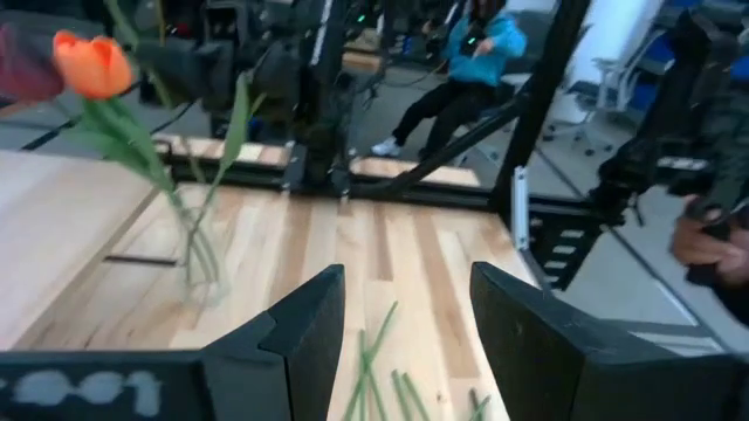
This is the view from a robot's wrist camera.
- Would a 0.49 m advance along the gripper axis leave the fingertips short of the level of the vase located at (201, 262)?
- No
- Going by the picture alone, is the maroon tulip located at (32, 83) up or down from the vase located at (201, 262)? One word.
- Up
- If the maroon tulip located at (32, 83) is the reference, is the vase located at (201, 262) farther from the camera or closer?
- Farther
- Say the gripper slides left. Does it end up farther from the vase located at (201, 262)?
- No
